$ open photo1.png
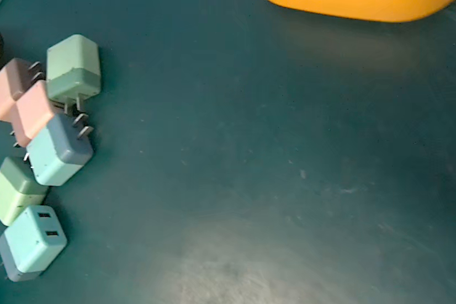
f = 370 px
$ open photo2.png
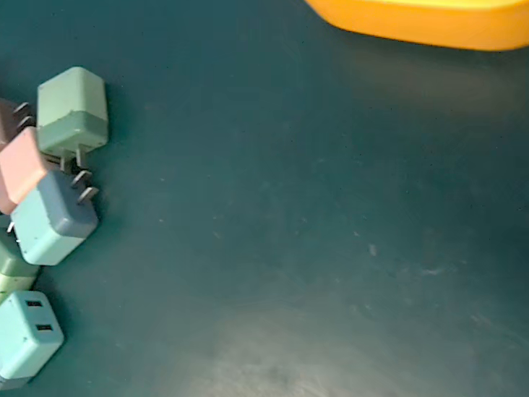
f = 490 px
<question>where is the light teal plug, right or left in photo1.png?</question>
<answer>left</answer>
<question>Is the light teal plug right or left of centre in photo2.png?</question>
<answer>left</answer>
